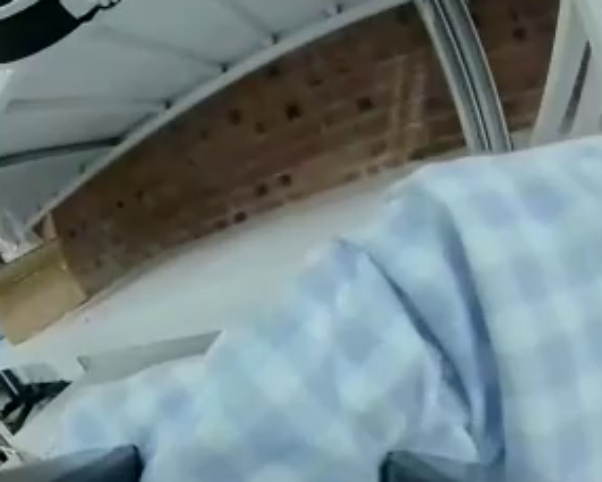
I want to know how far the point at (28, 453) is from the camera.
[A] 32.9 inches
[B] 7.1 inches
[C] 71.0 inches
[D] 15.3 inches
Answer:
A
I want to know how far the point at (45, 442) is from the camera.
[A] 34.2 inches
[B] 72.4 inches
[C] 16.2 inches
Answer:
A
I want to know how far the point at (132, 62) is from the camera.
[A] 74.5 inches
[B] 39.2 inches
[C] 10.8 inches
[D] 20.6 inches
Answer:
D
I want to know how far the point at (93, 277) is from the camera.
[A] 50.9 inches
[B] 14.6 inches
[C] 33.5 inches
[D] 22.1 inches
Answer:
A
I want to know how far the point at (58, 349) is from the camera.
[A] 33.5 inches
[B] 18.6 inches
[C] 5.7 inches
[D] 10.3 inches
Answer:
B
